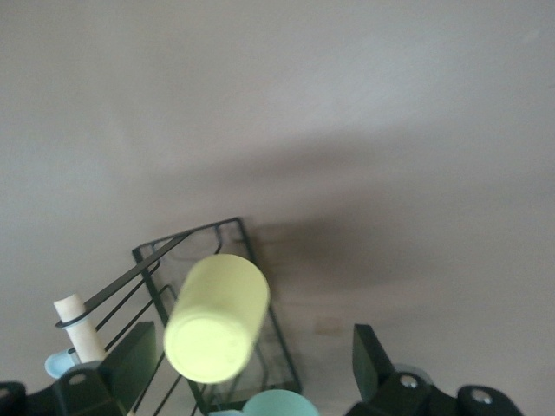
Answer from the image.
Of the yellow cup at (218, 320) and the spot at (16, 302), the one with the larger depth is the spot at (16, 302).
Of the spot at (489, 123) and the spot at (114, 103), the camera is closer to the spot at (489, 123).
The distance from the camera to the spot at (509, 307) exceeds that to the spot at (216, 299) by 5 in.
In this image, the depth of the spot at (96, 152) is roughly 14 in.
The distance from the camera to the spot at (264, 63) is 12 in.
